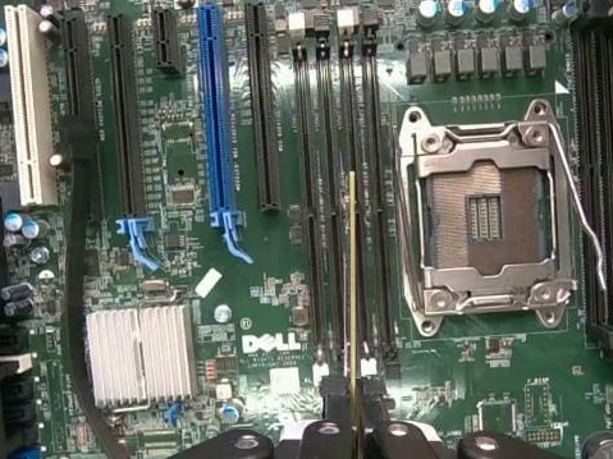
**Could you estimate how far the spot at column 56, row 81 is from the camera?
A. 6.1 in
B. 9.2 in
C. 20.6 in
D. 13.7 in**
B

**Please give distance of the spot at column 56, row 81 from the processor socket at column 485, row 221.
A. 2.5 in
B. 3.7 in
C. 8.1 in
D. 5.5 in**
C

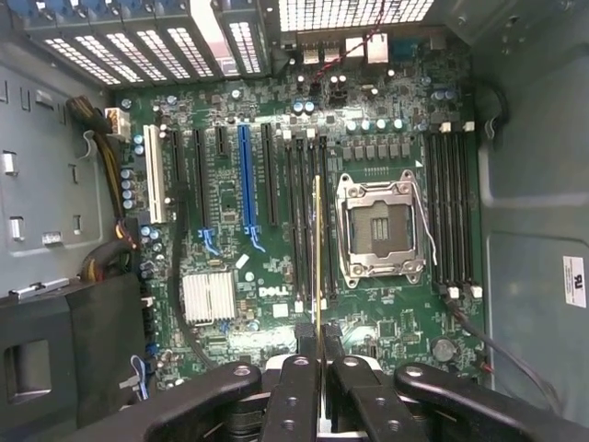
**Could you estimate how far the empty CPU socket at column 383, row 230 is from the camera?
A. 7.3 in
B. 22.7 in
C. 12.9 in
D. 4.1 in**
C

**Please give distance of the empty CPU socket at column 383, row 230 from the spot at column 500, row 153.
A. 10.7 in
B. 4.5 in
C. 7.0 in**
B

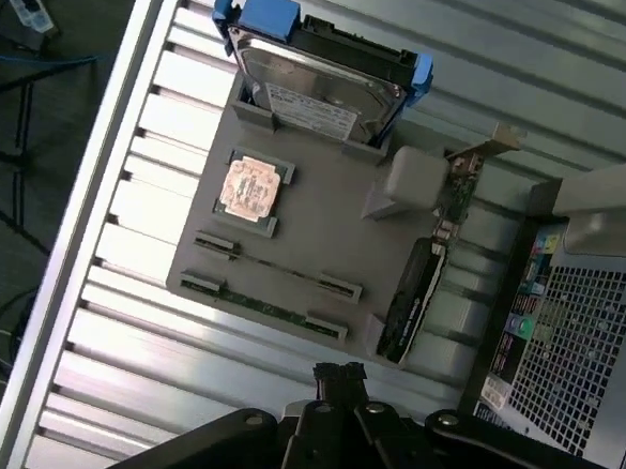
**Could you estimate how far the ram at column 261, row 304 is from the camera?
A. 8.1 in
B. 13.9 in
C. 40.3 in
D. 23.7 in**
B

**Please give distance of the ram at column 261, row 304 from the spot at column 353, row 303.
A. 1.7 in
B. 0.9 in
C. 3.1 in**
C

